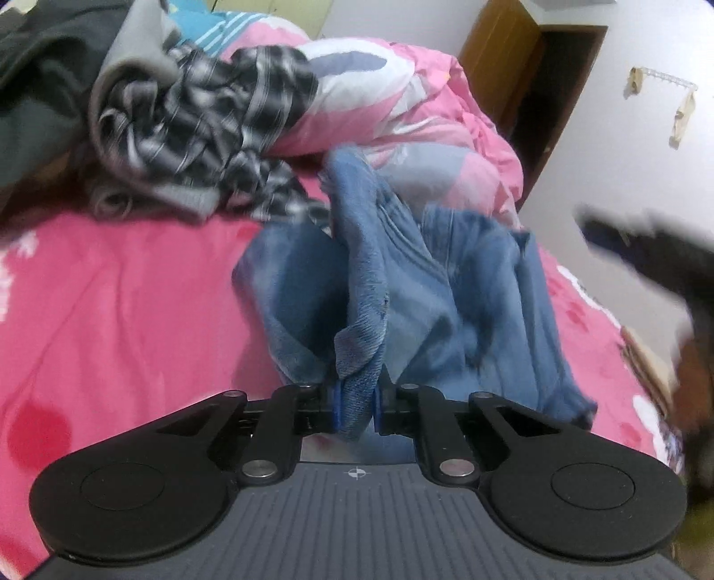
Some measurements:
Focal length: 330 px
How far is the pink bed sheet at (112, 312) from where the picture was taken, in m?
~0.192 metres

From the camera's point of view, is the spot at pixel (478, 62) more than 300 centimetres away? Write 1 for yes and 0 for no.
0

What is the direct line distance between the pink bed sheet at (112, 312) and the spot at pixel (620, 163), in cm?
~209.6 centimetres

